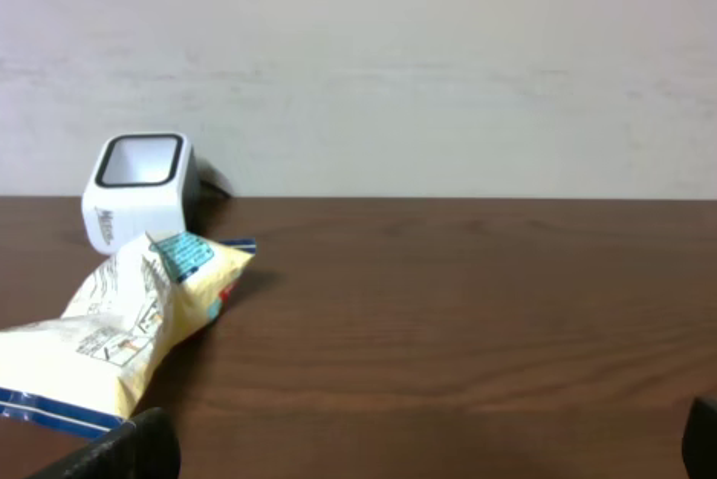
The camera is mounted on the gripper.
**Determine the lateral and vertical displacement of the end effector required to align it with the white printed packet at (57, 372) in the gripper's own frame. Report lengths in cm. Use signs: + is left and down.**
+19.7, +8.9

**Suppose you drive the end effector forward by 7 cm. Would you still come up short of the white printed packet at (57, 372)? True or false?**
True.

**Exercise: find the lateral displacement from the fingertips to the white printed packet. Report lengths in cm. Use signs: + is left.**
+19.7

